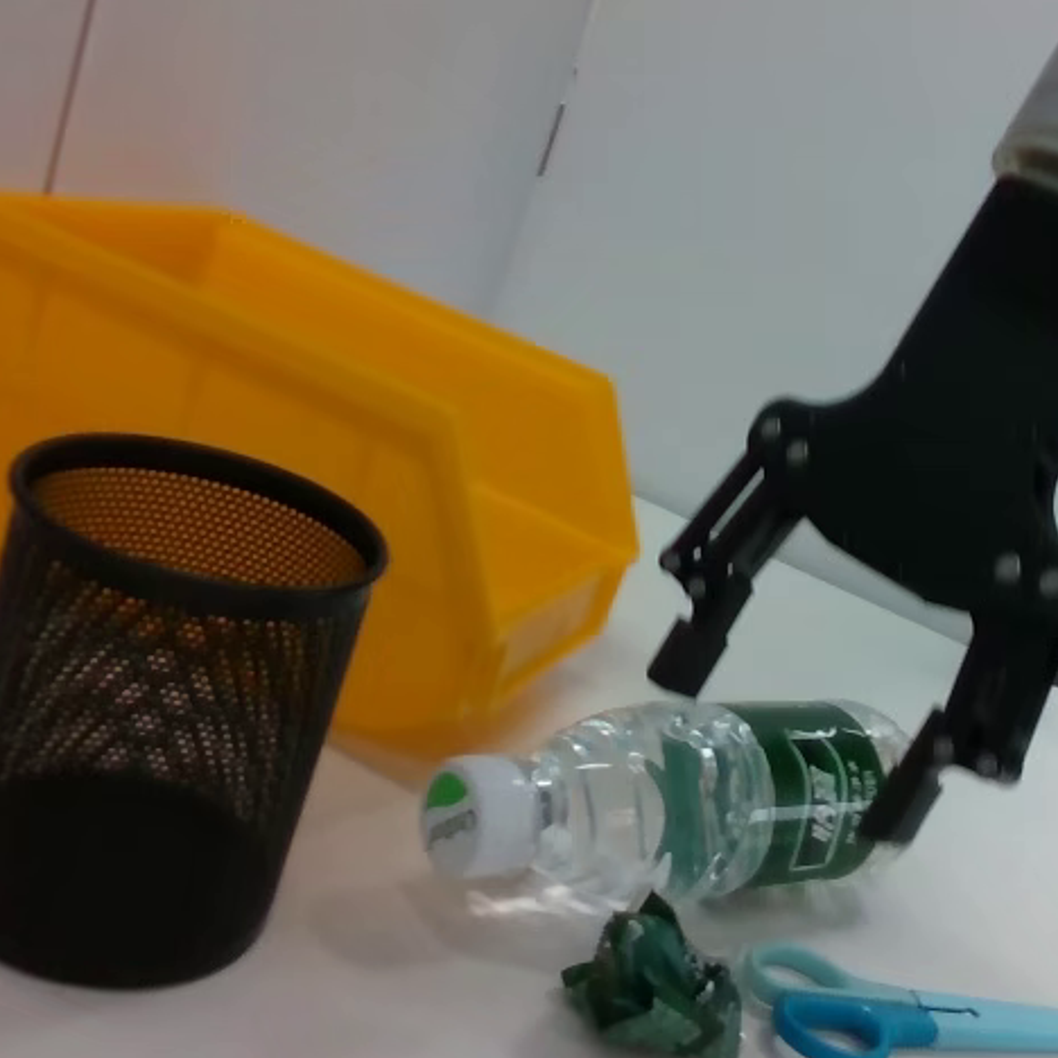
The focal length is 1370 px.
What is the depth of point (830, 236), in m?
0.803
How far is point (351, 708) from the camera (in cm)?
44.6
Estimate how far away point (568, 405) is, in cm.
53.3
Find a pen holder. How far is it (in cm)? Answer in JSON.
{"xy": [148, 706], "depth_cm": 29.5}
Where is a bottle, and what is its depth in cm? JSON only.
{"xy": [681, 799], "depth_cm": 39.5}
